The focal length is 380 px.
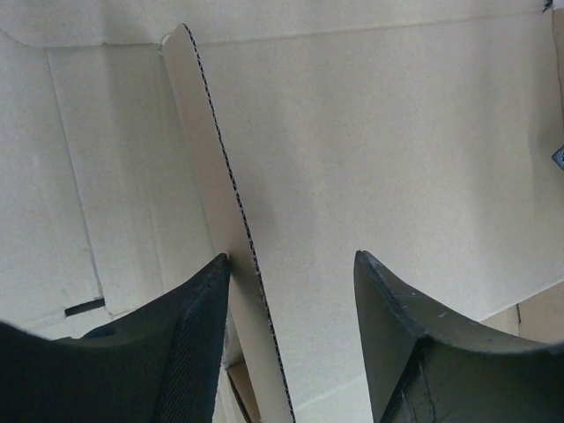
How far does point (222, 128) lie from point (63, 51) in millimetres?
69

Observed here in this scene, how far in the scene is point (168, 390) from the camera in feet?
0.23

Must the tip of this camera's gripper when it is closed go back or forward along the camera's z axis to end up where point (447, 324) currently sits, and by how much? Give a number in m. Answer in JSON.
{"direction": "back", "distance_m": 0.072}

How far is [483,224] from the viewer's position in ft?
0.73

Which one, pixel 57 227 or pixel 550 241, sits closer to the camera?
pixel 57 227

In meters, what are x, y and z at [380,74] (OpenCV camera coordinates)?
(0.051, -0.071, 0.196)

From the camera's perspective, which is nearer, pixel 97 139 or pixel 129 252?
pixel 97 139

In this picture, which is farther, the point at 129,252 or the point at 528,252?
the point at 528,252

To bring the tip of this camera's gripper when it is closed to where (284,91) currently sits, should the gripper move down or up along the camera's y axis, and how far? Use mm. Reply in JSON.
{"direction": "up", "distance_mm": 75}

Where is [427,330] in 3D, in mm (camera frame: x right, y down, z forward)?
(29, 24, 75)

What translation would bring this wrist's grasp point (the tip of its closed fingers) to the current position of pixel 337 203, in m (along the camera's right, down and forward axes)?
(0.022, -0.023, 0.040)

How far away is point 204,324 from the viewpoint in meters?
0.10

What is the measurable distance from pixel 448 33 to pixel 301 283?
0.532 ft

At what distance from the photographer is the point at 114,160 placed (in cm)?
17.0

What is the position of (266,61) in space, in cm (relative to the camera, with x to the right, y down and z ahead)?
(-0.7, -6.9, 17.4)

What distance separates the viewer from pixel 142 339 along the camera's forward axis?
0.223 feet

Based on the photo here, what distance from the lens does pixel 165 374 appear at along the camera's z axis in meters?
0.07

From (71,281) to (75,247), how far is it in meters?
0.02

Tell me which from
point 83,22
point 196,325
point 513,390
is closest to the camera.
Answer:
point 513,390

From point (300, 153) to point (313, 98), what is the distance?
0.03 meters

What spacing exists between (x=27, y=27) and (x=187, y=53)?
60 millimetres

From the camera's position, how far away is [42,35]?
0.493 ft

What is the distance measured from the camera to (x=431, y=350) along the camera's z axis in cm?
6.2

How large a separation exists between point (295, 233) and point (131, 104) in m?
0.09

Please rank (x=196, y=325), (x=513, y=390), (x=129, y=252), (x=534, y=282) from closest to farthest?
(x=513, y=390) < (x=196, y=325) < (x=129, y=252) < (x=534, y=282)

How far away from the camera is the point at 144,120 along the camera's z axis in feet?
0.57

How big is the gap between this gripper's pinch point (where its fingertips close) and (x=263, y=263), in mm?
29
